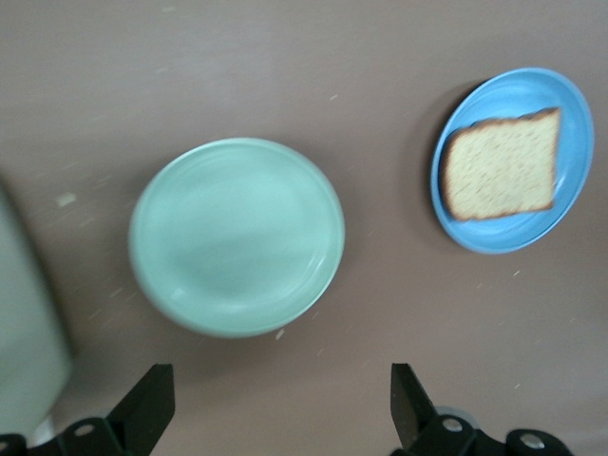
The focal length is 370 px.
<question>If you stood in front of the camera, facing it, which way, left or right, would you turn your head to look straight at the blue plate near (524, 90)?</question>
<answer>left</answer>
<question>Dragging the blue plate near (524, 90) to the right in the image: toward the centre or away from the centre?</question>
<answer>away from the centre</answer>
